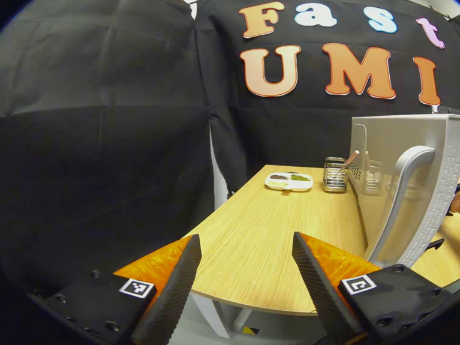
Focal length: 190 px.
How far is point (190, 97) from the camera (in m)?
0.889
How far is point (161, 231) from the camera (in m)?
0.761
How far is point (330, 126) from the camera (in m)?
0.851
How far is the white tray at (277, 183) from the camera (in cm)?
69.5
